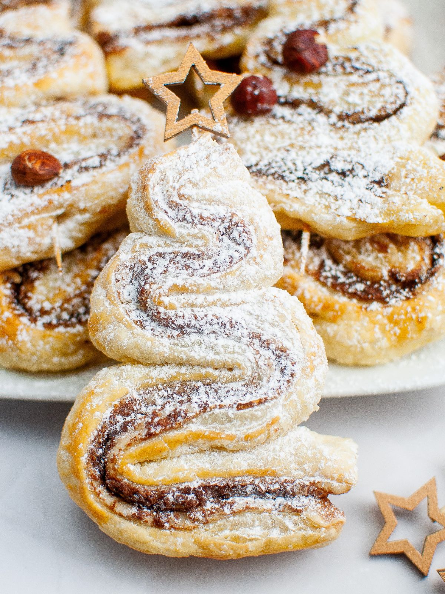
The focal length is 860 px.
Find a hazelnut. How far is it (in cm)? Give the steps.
Location: (34, 167)
Endpoints: (10, 171), (61, 165)
Span in the image = sqrt((61 - 10)^2 + (171 - 165)^2) = 51 px
True span: about 1.6 cm
Distance from the camera = focal length * true span / span in the image = 860 * 1.6 / 51 = 27.0 cm
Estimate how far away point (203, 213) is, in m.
0.24
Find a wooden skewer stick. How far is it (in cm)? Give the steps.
Location: (57, 247)
Endpoints: (54, 221), (61, 274)
Span in the image = sqrt((61 - 54)^2 + (274 - 221)^2) = 53 px
True span: about 1.6 cm
Distance from the camera = focal length * true span / span in the image = 860 * 1.6 / 53 = 26.0 cm
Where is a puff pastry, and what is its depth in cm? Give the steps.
Location: (203, 378)
Endpoints: (188, 146), (218, 556)
Span in the image = sqrt((218 - 188)^2 + (556 - 146)^2) = 411 px
True span: about 11.2 cm
Distance from the camera = focal length * true span / span in the image = 860 * 11.2 / 411 = 23.4 cm
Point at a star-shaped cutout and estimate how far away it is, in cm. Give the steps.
Location: (175, 101)
Endpoints: (159, 74), (228, 126)
Span in the image = sqrt((228 - 159)^2 + (126 - 74)^2) = 86 px
True span: about 2.5 cm
Distance from the camera = focal length * true span / span in the image = 860 * 2.5 / 86 = 25.0 cm
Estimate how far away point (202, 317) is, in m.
0.24
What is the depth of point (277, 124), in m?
0.29
